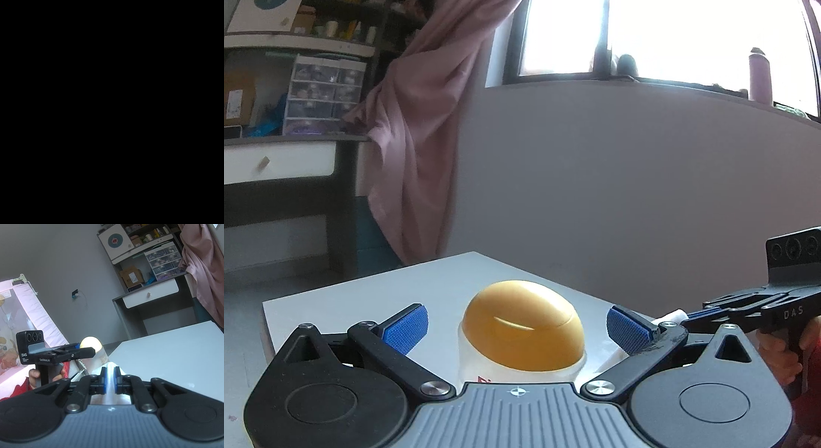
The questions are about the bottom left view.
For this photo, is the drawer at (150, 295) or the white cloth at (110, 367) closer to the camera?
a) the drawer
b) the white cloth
b
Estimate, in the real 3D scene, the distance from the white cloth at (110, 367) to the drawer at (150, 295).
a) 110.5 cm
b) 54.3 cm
a
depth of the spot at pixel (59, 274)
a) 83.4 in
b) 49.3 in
a
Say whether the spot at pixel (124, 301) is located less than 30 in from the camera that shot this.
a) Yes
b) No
b
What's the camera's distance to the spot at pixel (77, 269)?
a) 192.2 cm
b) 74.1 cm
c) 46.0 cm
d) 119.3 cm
a
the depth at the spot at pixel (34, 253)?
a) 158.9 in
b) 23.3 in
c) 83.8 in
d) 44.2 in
c
